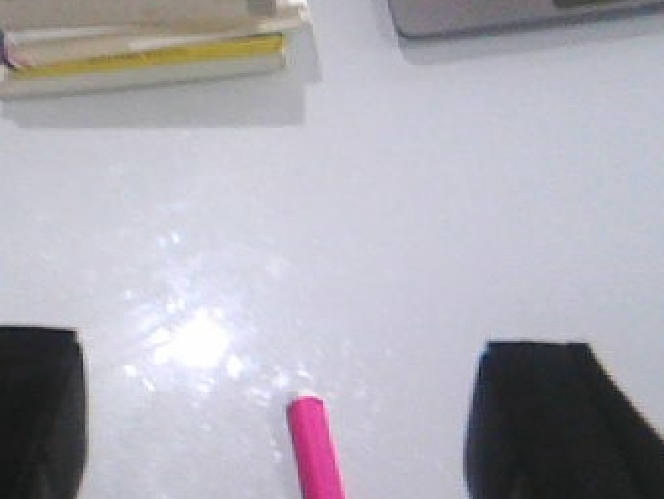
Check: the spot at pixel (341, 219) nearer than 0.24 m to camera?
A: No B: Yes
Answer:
A: No
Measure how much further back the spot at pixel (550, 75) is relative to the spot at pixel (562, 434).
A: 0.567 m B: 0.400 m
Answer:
B: 0.400 m
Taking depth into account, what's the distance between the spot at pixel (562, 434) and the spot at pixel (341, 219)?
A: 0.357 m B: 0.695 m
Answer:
A: 0.357 m
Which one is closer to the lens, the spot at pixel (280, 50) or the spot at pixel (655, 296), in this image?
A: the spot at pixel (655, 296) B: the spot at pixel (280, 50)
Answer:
A: the spot at pixel (655, 296)
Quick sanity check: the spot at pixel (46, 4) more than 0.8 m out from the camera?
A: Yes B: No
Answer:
B: No
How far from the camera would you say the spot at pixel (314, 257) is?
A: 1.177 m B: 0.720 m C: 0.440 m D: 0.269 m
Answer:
C: 0.440 m
